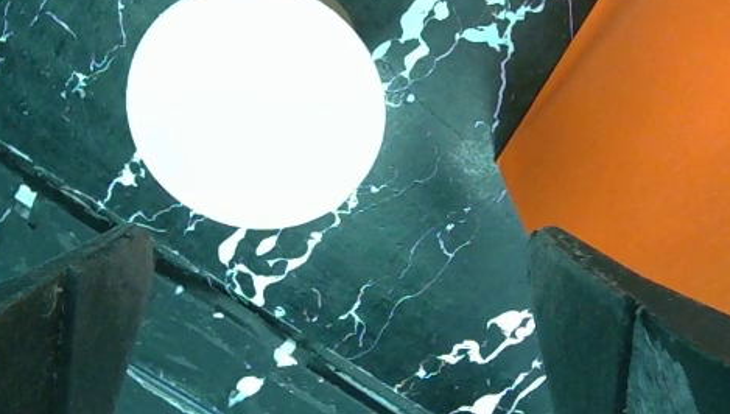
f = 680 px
Input: The point at (103, 27) vs the point at (319, 206): how much deeper into the scene is the first? Answer in a sentence.
Output: The point at (103, 27) is farther by 6.4 cm.
Input: Give an estimate of the distance between the point at (319, 206) and the point at (646, 75). Tell me briefly.
Output: Close to 12.2 cm.
Input: In terms of distance to the camera, which is greater: the point at (684, 21) or the point at (161, 273)? Answer in a sentence.
Output: I'd go with the point at (161, 273).
Input: I wonder if the point at (435, 343) is further away from the camera than the point at (646, 75).
Output: yes
Input: Please report the distance between the lens and the point at (393, 410). Tell me briefly.
Output: 41.5 cm or so.
